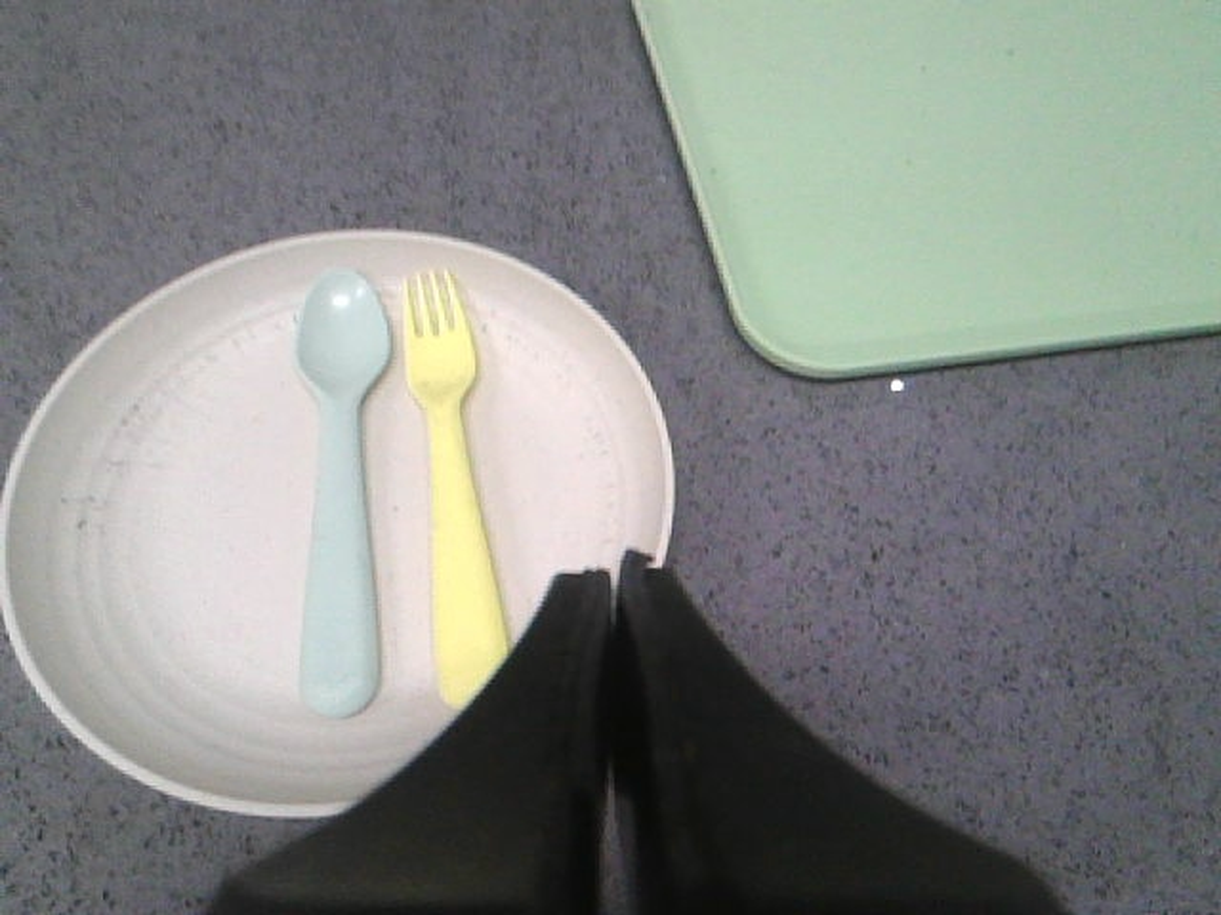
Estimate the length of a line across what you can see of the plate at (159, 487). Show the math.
True size ~ 19.7 cm
Edges: (52, 707), (571, 294)
Size in the image = sqrt((571 - 52)**2 + (707 - 294)**2) = 663 px
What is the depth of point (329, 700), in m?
0.270
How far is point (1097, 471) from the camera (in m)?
0.338
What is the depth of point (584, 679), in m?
0.090
